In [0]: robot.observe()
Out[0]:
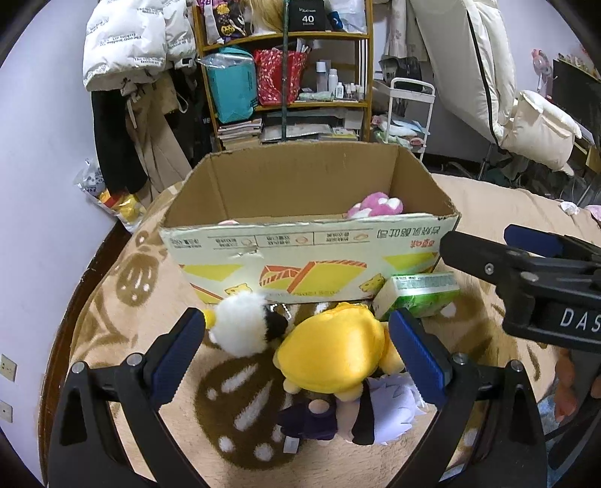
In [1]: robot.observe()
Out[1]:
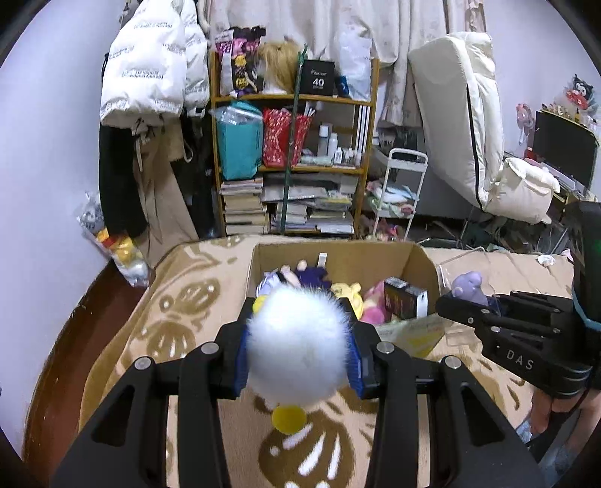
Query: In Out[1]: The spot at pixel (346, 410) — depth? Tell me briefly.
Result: 22.3 centimetres or so.
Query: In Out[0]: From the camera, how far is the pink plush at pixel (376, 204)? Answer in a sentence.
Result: The depth is 25.4 centimetres.
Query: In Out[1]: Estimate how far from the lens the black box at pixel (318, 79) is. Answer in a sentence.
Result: Its depth is about 77.1 centimetres.
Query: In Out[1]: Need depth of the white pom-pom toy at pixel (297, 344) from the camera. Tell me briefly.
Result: 8.0 centimetres, roughly.
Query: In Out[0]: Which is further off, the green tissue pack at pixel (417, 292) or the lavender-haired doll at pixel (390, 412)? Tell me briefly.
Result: Farther: the green tissue pack
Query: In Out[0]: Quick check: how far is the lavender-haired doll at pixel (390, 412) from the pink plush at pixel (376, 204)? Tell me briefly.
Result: 21.2 centimetres
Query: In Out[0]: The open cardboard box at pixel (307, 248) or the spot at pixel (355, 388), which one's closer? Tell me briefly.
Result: Should be the spot at pixel (355, 388).
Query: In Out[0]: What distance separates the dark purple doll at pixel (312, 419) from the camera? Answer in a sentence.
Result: The dark purple doll at pixel (312, 419) sits about 13.0 centimetres away.
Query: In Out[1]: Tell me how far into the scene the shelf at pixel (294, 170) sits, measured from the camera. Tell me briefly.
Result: 97.6 centimetres.
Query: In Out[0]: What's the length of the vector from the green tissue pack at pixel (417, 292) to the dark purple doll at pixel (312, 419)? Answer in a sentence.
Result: The distance is about 13.1 centimetres.
